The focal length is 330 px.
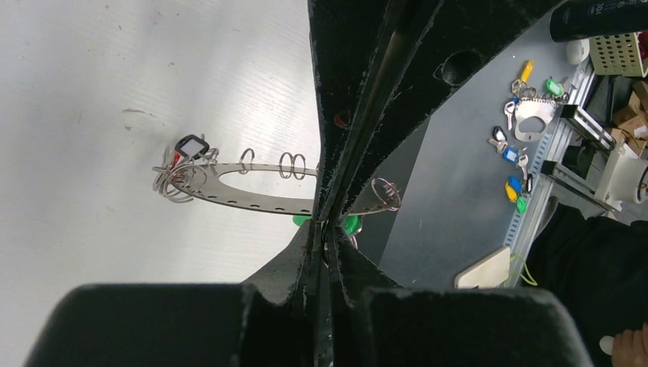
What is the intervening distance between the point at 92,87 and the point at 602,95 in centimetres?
336.4

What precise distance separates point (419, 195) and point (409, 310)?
1.693ft

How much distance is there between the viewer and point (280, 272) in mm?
85

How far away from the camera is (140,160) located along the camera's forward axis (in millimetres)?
316

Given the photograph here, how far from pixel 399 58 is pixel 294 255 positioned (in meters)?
0.061

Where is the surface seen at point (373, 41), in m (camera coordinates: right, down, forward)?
(0.010, -0.032, 0.074)

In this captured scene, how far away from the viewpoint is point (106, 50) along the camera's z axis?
0.284m

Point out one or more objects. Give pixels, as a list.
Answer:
- pale mesh basket (620, 53)

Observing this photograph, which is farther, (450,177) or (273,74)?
(450,177)

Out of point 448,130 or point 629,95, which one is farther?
point 629,95

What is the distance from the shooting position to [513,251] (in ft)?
2.381

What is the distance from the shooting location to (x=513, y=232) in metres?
0.706

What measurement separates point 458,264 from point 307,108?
433mm

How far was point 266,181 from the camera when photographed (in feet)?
1.270

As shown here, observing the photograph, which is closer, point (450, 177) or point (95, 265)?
point (95, 265)

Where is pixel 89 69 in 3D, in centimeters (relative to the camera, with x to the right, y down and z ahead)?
(-20.5, -10.0, 28.1)

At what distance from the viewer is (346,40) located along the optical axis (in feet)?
0.247

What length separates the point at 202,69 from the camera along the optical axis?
0.327 meters
